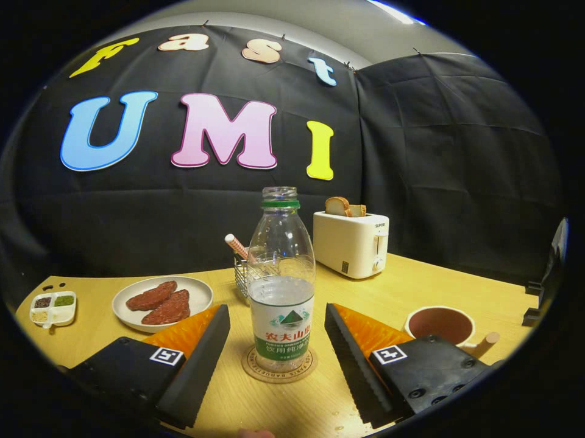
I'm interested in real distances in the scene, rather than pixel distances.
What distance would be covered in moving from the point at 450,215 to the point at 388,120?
27.74 inches

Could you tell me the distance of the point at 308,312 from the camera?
0.504 feet

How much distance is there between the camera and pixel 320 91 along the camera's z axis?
0.82 m

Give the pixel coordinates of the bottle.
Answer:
(281,280)

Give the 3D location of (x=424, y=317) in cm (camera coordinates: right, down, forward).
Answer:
(13.2, 10.8, 14.1)

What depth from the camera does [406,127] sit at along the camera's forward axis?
881mm

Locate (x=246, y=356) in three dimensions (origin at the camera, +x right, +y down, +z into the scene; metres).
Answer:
(-0.051, 0.184, 0.176)

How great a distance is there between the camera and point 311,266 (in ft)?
0.51

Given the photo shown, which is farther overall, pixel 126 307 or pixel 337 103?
pixel 337 103

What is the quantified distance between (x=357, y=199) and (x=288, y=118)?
1.888 ft

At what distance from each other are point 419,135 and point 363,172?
42.5 cm

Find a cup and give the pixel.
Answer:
(439, 323)

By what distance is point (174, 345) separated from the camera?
0.238 feet

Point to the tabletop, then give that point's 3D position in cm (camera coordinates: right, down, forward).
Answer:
(434,286), at (34.7, 18.0, 36.6)

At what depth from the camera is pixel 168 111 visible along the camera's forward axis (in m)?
0.42

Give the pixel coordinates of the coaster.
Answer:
(279, 377)

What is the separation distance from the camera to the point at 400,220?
95.0 centimetres

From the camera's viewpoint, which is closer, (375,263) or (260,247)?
(260,247)

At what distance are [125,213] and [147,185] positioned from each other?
101 millimetres

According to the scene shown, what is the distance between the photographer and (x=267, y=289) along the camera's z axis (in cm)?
14.3

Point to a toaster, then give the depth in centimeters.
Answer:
(351, 243), 43.8 centimeters

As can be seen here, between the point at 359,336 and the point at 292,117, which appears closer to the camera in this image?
the point at 359,336

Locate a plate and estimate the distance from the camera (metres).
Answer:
(202, 295), 0.326 metres
